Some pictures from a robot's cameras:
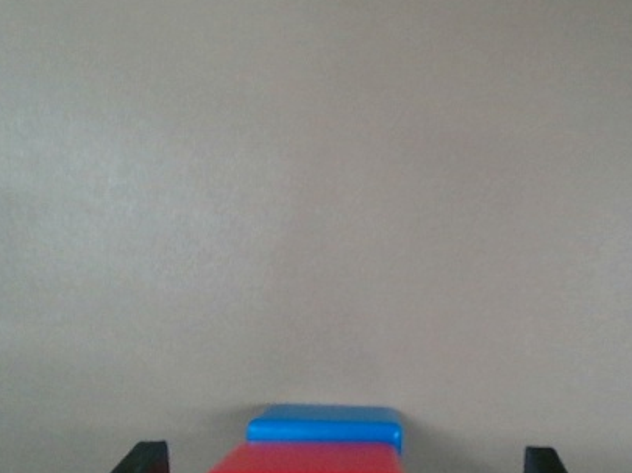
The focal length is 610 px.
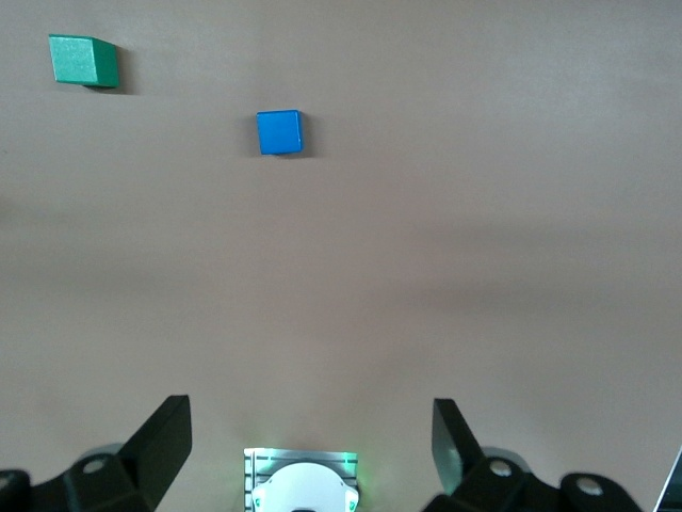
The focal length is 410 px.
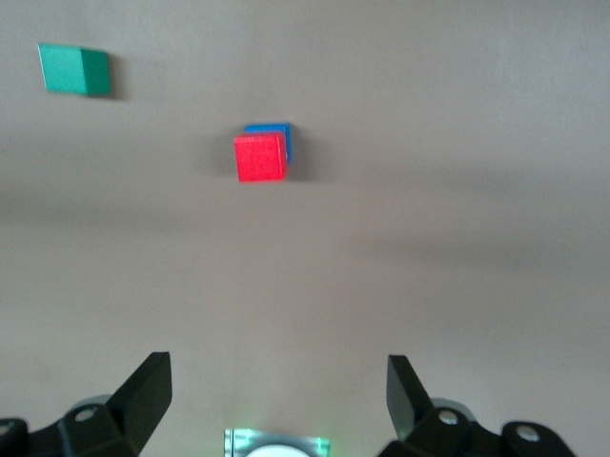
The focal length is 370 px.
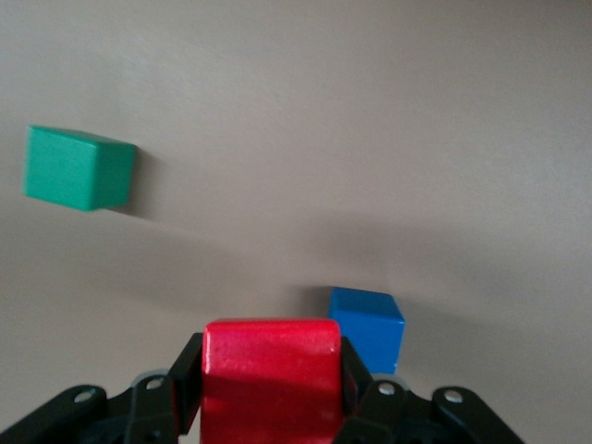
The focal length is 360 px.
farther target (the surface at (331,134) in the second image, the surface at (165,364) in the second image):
The surface at (165,364) in the second image.
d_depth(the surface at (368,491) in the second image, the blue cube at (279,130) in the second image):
249 millimeters.
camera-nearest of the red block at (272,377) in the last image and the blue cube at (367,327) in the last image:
The red block.
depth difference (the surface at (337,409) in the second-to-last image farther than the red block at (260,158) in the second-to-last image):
262 millimeters.
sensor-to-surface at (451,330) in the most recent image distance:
298 millimeters.
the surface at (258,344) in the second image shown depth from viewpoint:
646 millimeters.
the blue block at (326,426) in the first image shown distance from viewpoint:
195 millimeters.
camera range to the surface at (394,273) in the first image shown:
246 millimeters.
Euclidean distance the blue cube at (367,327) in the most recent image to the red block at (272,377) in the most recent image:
137 millimeters.
